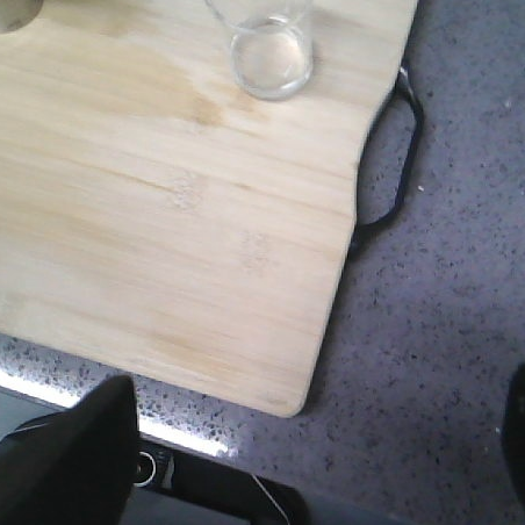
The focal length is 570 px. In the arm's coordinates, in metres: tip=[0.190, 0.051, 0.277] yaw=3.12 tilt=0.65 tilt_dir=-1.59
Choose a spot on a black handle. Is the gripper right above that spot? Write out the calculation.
Black handle: at (415, 142)
Where the gripper would land: (332, 422)
Gap right in the picture ≈ 0.049 m
Gap up in the picture ≈ 0.141 m
Picture right, in the arm's axes = (cos(yaw), sin(yaw)) = (cos(3.12), sin(3.12)) = (-1.000, 0.022)
Picture up, in the arm's axes = (-sin(yaw), cos(yaw)) = (-0.022, -1.000)
Move = gap right × picture right + gap up × picture up = 0.049 × (-1.000, 0.022) + 0.141 × (-0.022, -1.000) = (-0.052, -0.140) m
New position = tip + move = (0.190, 0.051) + (-0.052, -0.140) = (0.138, -0.089) m
Length of the move = √((-0.052)² + (-0.140)²) = 0.149 m
Lined up (within 0.02 m)? 0.149 ≥ 0.02, so no
